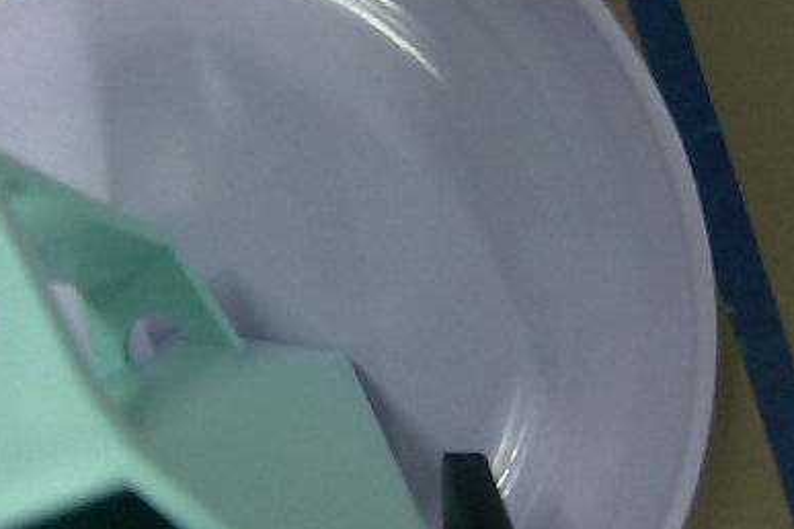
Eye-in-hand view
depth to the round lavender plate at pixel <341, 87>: 18.6 cm
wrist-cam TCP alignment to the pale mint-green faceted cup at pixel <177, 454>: 2.8 cm left; 3.4 cm up
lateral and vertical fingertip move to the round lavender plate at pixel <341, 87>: 1.0 cm left; 7.1 cm up
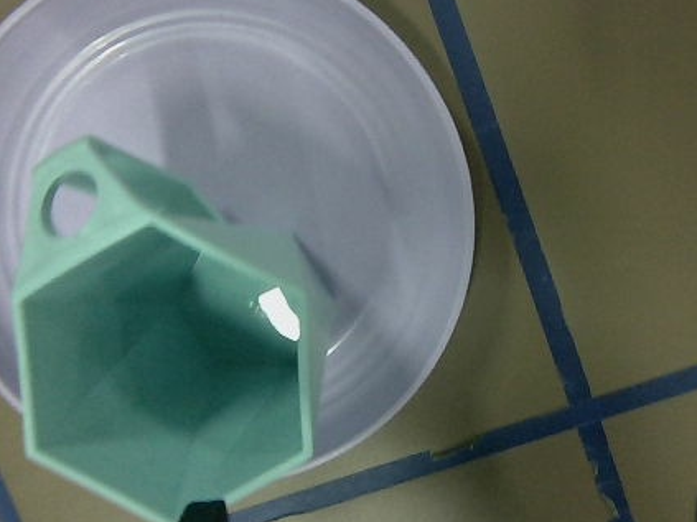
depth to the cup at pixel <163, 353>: 28.0 cm
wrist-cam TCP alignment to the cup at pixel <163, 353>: 9.9 cm left; 0.2 cm up
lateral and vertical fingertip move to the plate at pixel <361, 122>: 2.7 cm left; 8.7 cm up
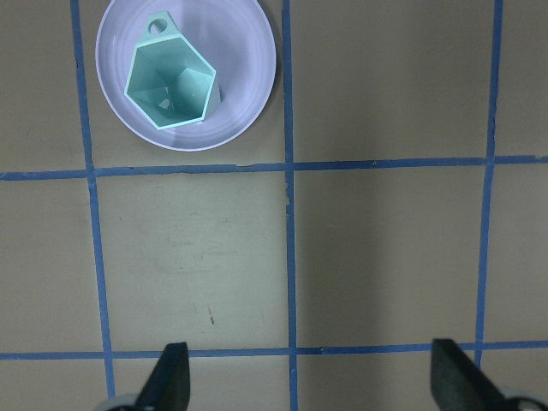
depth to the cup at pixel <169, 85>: 46.0 cm
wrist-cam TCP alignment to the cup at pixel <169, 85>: 13.9 cm left; 16.4 cm up
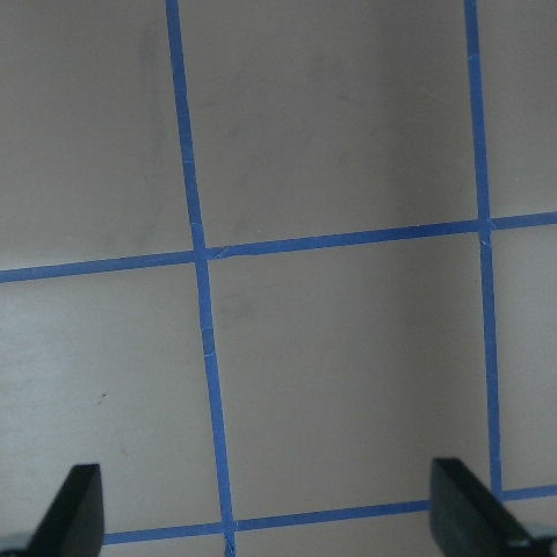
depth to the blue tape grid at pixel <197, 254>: 44.8 cm
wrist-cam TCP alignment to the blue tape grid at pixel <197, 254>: 3.4 cm left; 4.5 cm up
